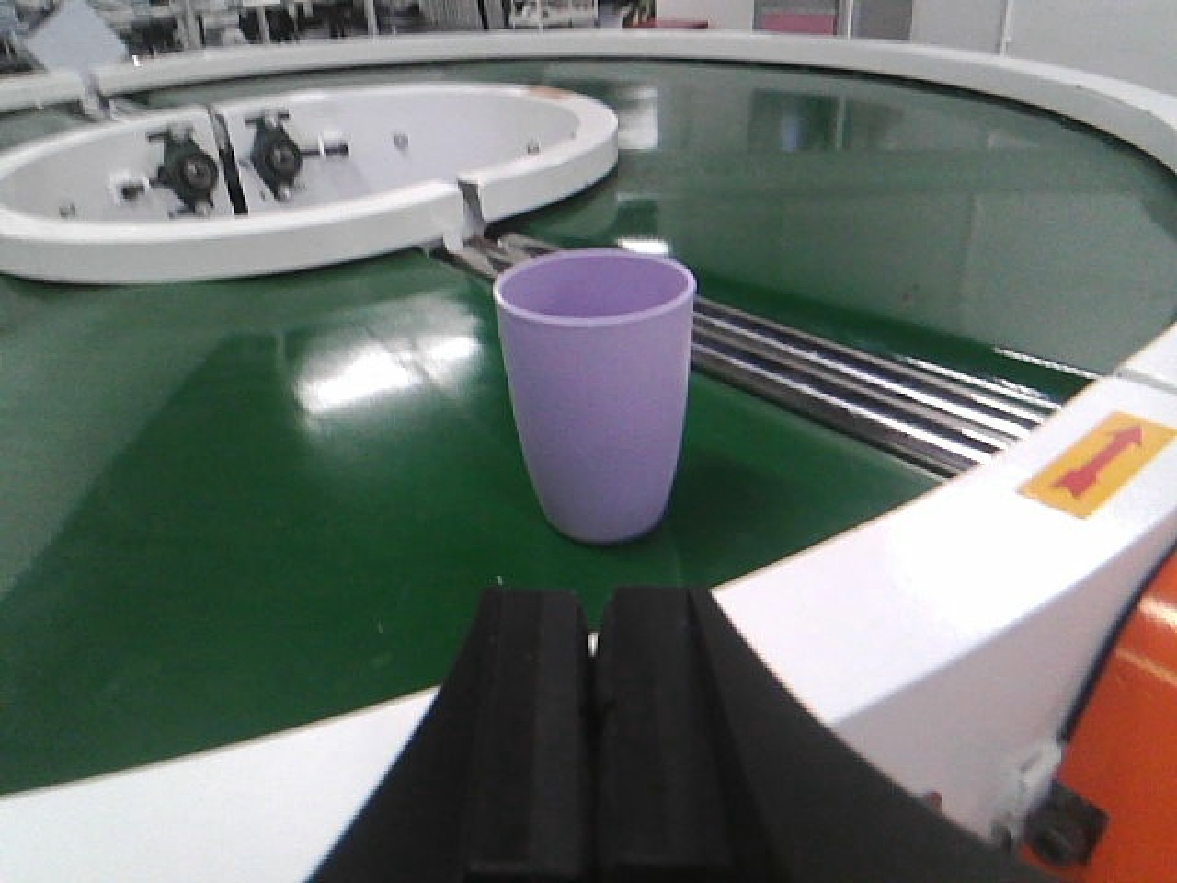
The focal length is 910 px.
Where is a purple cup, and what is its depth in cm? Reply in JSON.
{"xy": [594, 321], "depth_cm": 31.4}
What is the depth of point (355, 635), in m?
0.33
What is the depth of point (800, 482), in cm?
40.8
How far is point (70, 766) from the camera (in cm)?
28.7
